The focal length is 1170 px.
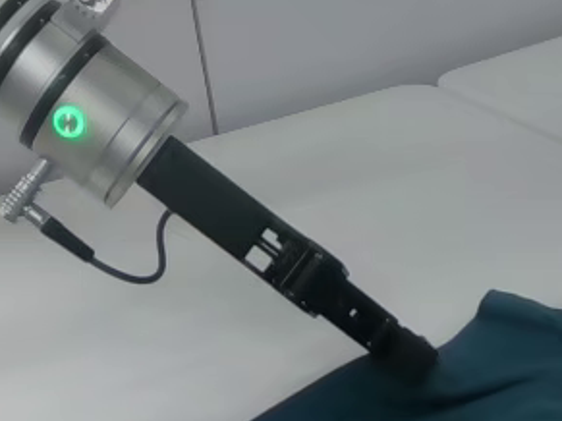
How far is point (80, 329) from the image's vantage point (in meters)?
0.64

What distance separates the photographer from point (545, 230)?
65.8 centimetres

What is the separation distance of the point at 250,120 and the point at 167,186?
0.47 m

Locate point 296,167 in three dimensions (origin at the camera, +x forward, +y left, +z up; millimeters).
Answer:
(808, -11, 30)

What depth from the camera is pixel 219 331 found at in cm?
61.0

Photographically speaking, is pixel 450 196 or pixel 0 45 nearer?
pixel 0 45

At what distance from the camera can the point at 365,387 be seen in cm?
52.8

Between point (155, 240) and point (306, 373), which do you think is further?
point (155, 240)

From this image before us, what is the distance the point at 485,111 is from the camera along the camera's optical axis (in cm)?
84.8

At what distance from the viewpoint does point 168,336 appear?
612mm

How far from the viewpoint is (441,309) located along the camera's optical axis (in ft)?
1.95

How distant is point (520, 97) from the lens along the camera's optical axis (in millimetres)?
861

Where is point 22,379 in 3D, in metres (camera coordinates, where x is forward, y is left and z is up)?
(0.594, 0.133, -0.087)

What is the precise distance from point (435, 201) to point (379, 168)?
0.07m

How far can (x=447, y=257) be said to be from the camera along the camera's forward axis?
64.7 cm

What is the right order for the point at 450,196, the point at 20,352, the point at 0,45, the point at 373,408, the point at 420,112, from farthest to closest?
the point at 420,112
the point at 450,196
the point at 20,352
the point at 373,408
the point at 0,45

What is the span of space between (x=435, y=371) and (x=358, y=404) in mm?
41

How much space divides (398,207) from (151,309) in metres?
0.17

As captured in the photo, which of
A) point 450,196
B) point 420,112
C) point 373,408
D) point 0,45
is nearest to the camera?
point 0,45

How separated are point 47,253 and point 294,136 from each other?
21.9 centimetres

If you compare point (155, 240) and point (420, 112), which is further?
point (420, 112)

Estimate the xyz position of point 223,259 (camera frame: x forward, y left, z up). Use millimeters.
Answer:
(689, 34, -29)
